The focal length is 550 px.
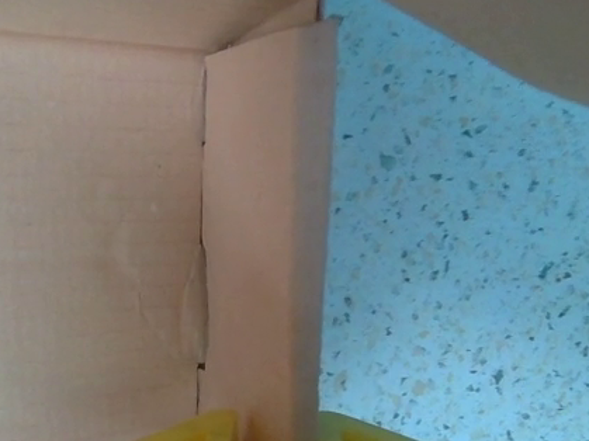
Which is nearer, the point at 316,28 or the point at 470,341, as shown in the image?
the point at 316,28

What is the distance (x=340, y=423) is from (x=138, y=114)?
65 millimetres

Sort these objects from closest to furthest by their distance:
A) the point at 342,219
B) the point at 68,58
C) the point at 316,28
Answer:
the point at 316,28
the point at 68,58
the point at 342,219

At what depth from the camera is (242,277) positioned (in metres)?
0.09

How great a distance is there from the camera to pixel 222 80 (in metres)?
0.10

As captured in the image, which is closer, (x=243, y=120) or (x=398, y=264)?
(x=243, y=120)

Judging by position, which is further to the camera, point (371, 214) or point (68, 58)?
point (371, 214)

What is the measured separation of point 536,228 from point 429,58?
2.24 inches

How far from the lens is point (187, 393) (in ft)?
0.38

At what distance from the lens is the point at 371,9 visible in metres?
0.12

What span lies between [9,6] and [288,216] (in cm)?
5.6

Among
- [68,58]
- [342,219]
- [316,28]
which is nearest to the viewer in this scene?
[316,28]

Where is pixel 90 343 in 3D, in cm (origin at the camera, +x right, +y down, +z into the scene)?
(-4.0, 2.4, 10.5)

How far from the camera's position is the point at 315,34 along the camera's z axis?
0.239 ft

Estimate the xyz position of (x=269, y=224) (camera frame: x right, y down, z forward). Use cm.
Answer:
(-0.4, 0.1, 8.3)

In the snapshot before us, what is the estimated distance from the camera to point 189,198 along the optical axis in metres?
0.11

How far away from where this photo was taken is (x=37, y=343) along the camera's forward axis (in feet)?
0.33

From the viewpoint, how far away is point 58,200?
0.10 meters

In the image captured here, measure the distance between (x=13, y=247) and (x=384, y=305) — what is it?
8.2 centimetres

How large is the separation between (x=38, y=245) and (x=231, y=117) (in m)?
0.04

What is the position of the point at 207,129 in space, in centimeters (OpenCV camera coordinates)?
(-1.7, -1.8, 10.8)

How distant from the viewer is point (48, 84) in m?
0.09

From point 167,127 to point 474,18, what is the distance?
7.4 centimetres
